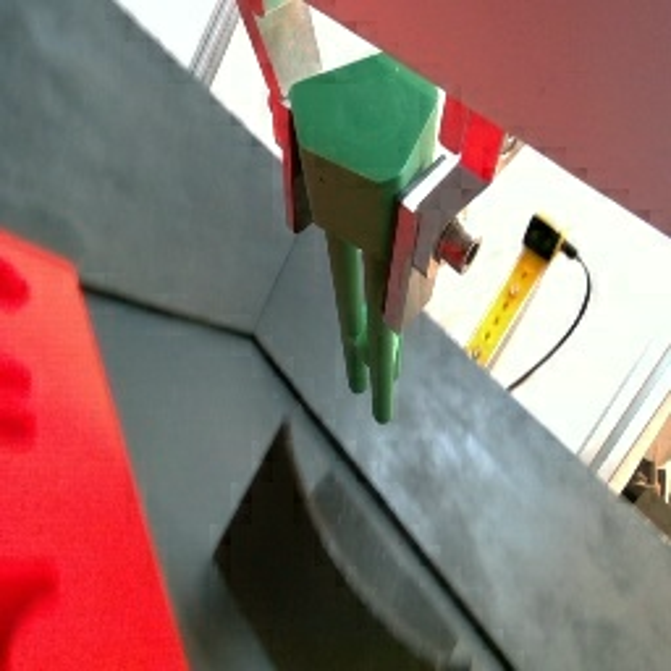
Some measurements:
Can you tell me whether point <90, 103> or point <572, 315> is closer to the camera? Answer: point <90, 103>
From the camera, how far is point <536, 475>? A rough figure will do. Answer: 44 cm
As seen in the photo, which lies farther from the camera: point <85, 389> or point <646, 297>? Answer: point <646, 297>
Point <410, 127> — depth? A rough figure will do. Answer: 11 cm
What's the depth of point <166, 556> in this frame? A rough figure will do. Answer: 21 cm
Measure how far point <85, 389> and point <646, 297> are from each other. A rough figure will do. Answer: 62 cm
